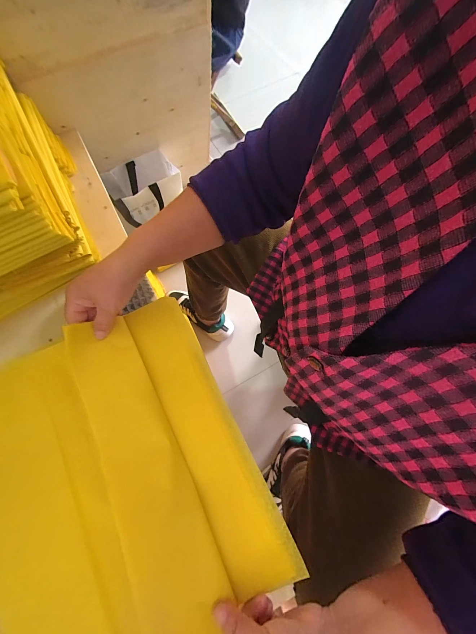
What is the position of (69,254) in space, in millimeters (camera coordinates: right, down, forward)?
(-267, -99, 390)

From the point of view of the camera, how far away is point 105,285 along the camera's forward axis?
28.9cm

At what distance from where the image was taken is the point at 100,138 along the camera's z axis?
68.8 centimetres

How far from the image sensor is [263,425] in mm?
744

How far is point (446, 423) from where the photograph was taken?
15.8 cm

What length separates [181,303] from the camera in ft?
2.733

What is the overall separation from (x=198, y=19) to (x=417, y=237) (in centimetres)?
75.3

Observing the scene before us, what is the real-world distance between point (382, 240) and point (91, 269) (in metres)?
0.292

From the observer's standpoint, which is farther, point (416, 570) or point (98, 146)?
point (98, 146)

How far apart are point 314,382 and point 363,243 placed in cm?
12.0

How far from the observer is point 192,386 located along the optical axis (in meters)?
0.321

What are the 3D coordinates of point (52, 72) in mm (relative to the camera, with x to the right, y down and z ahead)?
(-379, -500, 502)

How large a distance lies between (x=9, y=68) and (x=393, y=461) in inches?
33.67

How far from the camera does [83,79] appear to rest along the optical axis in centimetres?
54.3

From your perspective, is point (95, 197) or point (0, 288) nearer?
point (0, 288)

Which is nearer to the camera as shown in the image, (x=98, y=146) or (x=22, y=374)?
(x=22, y=374)

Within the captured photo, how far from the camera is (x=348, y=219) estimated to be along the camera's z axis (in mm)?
178

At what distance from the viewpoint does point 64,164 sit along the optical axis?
0.540 metres

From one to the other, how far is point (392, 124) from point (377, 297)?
100 millimetres

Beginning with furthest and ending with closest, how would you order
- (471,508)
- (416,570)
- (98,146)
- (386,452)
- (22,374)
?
(98,146) → (22,374) → (416,570) → (386,452) → (471,508)

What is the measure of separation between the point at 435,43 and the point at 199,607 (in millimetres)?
445

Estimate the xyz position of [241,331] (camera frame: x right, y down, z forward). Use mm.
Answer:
(13, 52, 856)

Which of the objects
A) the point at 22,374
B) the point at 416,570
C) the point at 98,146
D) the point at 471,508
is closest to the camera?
the point at 471,508
